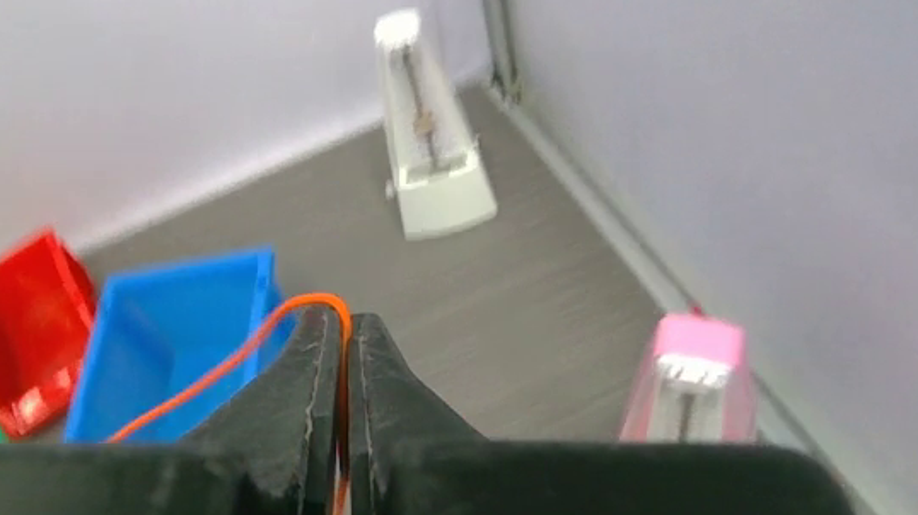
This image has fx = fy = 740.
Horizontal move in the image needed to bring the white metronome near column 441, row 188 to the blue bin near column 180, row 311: left.
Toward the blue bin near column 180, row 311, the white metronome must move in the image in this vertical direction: down.
